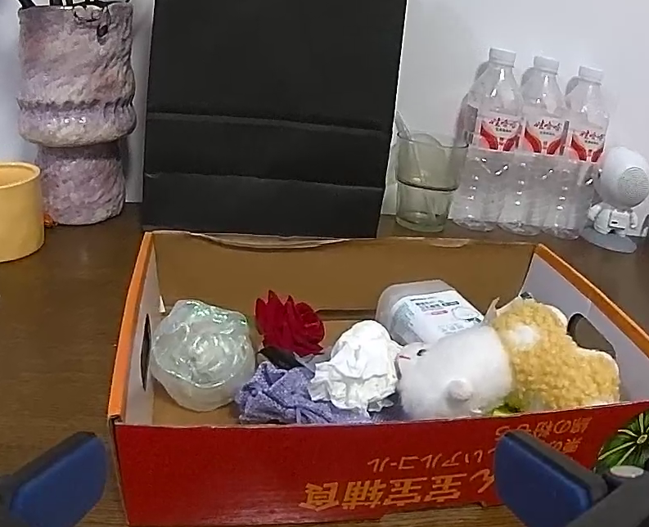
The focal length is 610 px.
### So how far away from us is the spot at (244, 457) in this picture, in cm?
26.2

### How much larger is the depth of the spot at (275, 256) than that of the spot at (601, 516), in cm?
39.3

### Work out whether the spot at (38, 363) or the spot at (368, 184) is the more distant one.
spot at (368, 184)

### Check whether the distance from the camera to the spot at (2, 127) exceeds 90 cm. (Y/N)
N

